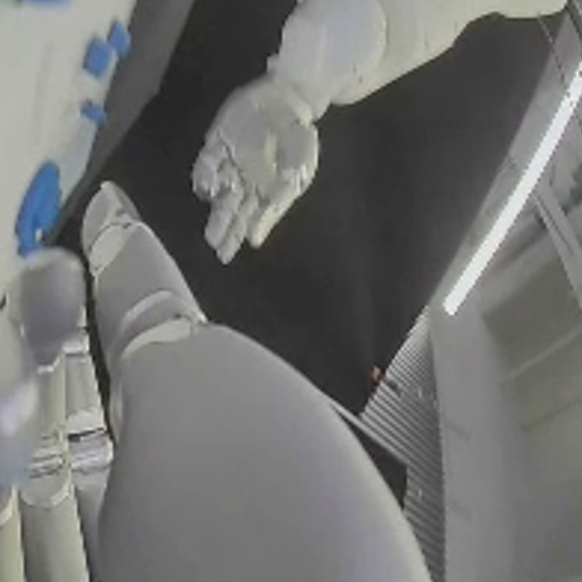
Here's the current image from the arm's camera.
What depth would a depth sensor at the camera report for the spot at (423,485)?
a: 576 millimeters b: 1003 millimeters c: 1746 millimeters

c

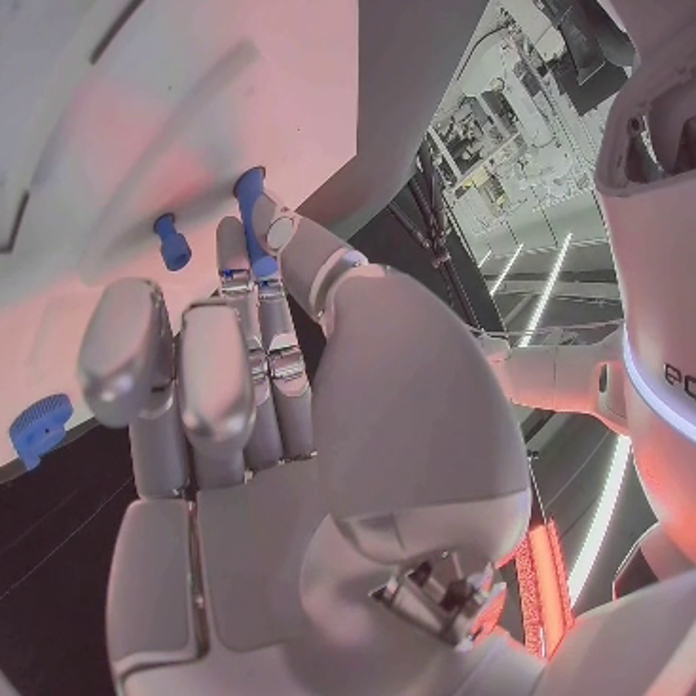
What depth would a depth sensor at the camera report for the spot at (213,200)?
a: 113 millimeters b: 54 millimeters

a

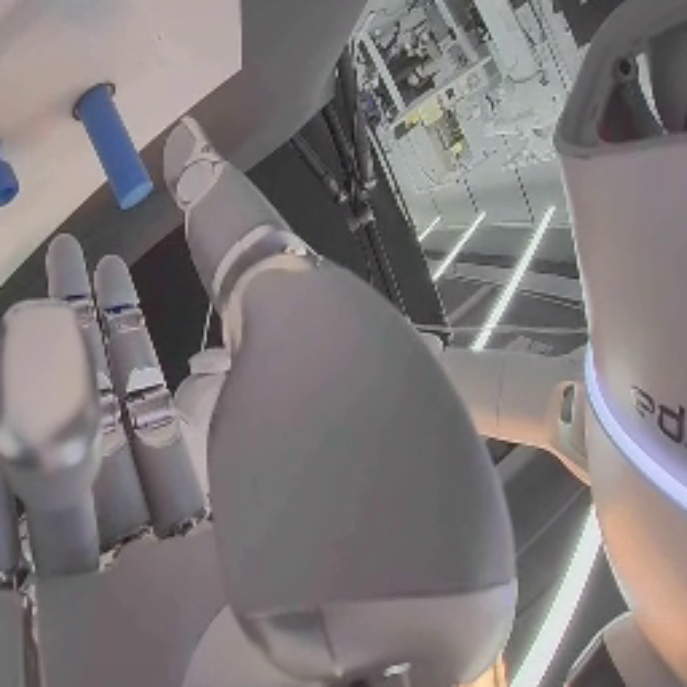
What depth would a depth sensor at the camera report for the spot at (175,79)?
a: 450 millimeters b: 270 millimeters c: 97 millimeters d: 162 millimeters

d

